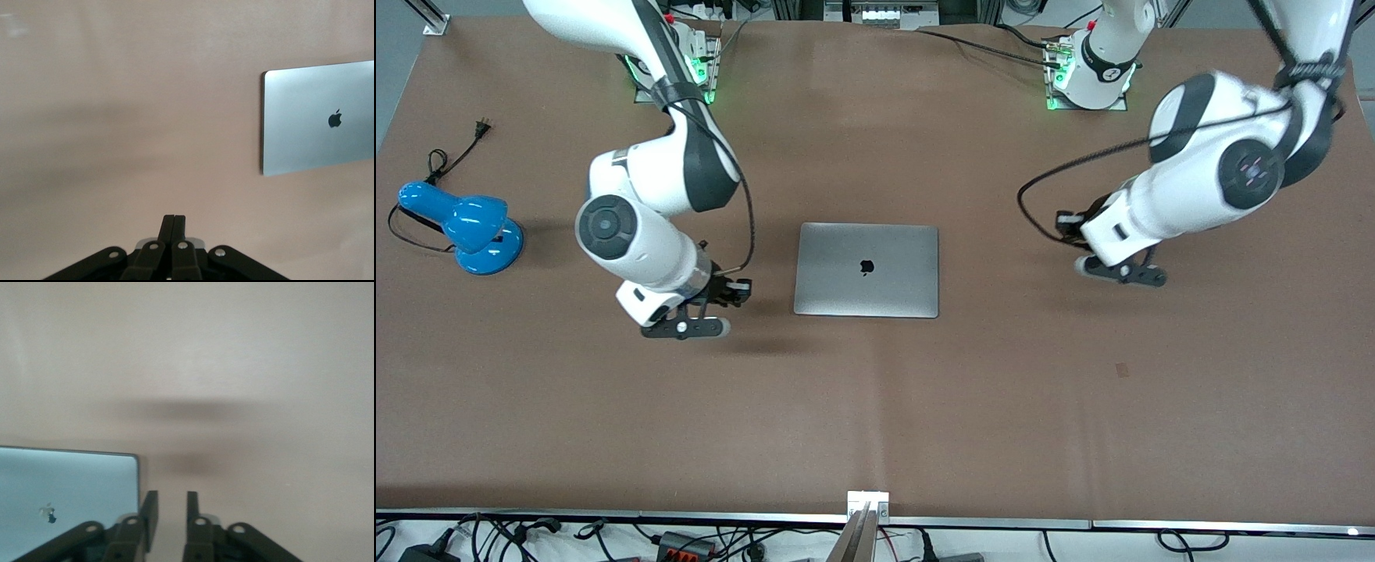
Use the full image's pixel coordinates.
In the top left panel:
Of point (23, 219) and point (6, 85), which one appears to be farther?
point (23, 219)

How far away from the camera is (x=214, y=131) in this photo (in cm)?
42.8

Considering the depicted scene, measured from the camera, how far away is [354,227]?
0.58 metres

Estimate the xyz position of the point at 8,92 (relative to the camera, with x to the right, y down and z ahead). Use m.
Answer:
(-0.280, -0.078, 0.349)

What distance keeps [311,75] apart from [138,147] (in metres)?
0.35

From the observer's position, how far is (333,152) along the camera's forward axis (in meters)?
0.48

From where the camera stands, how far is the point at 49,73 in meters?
0.35

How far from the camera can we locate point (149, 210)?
0.46 meters

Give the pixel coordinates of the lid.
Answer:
[318,118]

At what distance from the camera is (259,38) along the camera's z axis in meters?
0.39

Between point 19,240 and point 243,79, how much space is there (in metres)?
0.52

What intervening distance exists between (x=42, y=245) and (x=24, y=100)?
0.28 m

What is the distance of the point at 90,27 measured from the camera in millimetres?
340

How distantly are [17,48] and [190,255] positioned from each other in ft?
1.28

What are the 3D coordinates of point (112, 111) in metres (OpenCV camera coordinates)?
(-0.129, -0.053, 0.385)

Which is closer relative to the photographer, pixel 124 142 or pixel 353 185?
pixel 124 142

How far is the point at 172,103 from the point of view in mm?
399

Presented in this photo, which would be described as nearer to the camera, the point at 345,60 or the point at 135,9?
the point at 135,9
